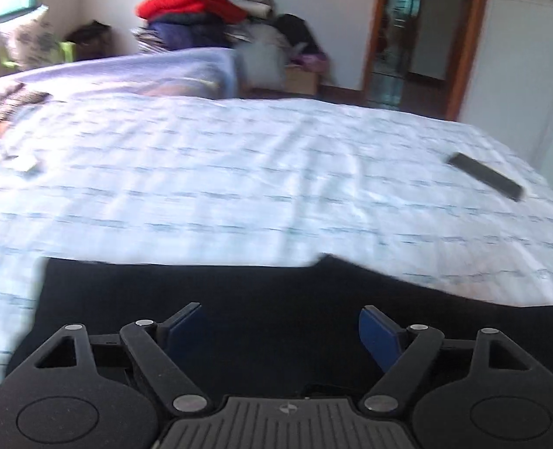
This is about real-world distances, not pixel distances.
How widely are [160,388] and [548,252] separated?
526 millimetres

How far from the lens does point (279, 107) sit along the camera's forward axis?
0.690 m

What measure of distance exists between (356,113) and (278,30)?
6.064 ft

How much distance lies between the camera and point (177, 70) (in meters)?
1.052

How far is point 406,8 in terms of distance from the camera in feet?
10.563

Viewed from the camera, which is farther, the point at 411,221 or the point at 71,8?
the point at 71,8

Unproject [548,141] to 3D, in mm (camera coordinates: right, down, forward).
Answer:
(883, -280, 752)

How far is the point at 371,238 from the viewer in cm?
37.4

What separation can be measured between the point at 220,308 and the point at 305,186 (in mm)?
230

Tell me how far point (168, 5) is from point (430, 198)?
6.542 feet

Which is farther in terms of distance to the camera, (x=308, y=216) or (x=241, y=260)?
(x=308, y=216)

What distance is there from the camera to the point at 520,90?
35.83 inches

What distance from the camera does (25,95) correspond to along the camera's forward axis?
889 mm

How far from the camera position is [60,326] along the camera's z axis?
0.244 meters

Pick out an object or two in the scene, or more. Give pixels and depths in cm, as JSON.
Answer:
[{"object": "doorway", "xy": [413, 19], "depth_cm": 319.2}, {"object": "black pants", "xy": [282, 294], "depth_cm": 29.0}, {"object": "white patterned bedsheet", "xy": [226, 185], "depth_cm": 43.8}]

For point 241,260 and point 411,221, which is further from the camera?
point 411,221

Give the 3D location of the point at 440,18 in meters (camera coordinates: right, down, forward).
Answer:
(1.950, -2.501, 2.961)

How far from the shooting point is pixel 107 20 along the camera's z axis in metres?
2.205
